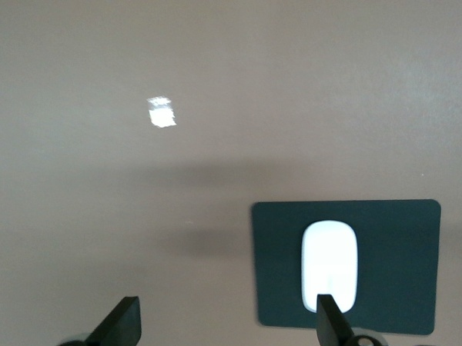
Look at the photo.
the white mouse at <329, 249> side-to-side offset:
Right: 10.1 cm
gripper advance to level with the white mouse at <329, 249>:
17.1 cm
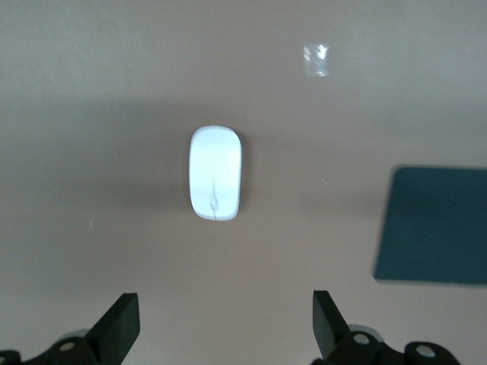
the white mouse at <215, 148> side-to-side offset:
Left: 2.4 cm
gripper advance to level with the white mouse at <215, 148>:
17.8 cm
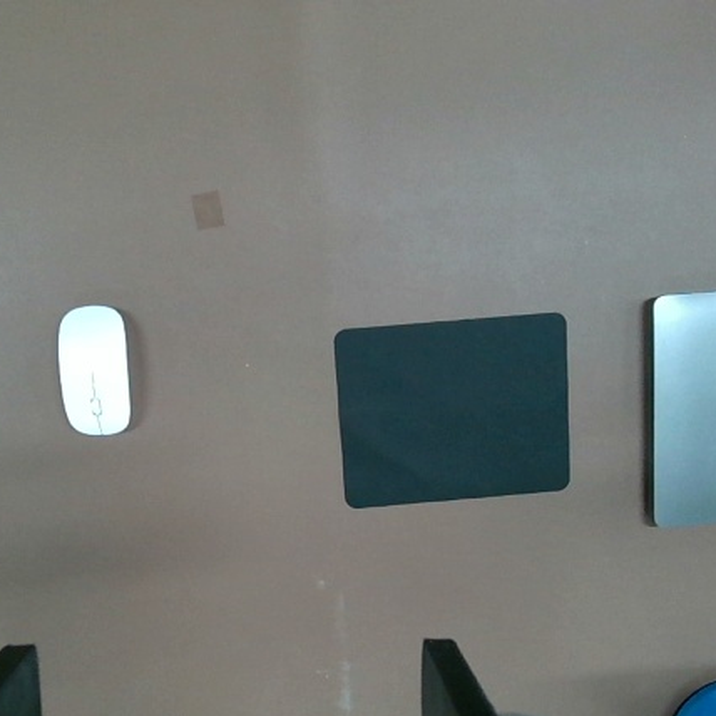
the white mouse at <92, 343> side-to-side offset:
Left: 14.6 cm
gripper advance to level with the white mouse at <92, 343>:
40.0 cm
